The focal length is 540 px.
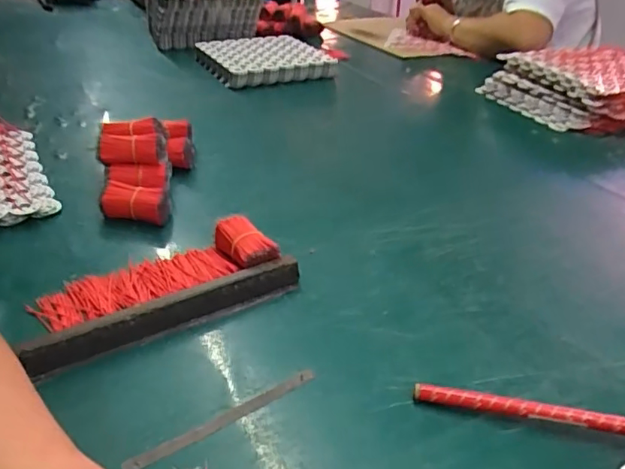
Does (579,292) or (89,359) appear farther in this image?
(579,292)

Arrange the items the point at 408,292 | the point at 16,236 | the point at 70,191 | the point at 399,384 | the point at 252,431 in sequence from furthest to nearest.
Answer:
the point at 70,191, the point at 16,236, the point at 408,292, the point at 399,384, the point at 252,431

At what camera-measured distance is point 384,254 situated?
1.760ft

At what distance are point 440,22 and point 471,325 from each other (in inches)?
42.55

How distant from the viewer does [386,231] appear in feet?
1.873

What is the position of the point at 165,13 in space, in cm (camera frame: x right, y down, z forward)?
(-31.8, -47.9, 116.5)

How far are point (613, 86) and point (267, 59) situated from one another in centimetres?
60.0

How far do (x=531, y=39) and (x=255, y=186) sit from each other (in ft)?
2.563

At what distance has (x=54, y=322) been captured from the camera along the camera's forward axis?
42.8 cm

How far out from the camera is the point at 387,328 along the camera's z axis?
0.443 meters

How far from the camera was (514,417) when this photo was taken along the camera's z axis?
0.368 metres

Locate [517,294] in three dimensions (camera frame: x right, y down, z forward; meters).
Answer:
(0.186, 0.054, 0.492)

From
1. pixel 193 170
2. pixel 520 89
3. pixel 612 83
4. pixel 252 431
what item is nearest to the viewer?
pixel 252 431

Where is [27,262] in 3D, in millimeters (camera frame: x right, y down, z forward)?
(-268, 27, 505)

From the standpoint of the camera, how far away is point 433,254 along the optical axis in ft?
1.768

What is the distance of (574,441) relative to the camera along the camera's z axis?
0.354 metres

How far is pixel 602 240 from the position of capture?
574 millimetres

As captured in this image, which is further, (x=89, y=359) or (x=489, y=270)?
(x=489, y=270)

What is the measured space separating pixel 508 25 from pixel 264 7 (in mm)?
574

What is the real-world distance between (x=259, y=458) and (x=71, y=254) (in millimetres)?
298

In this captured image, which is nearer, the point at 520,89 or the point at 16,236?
the point at 16,236

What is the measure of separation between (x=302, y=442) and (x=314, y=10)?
1674 mm

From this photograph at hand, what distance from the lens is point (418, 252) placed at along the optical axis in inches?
21.36
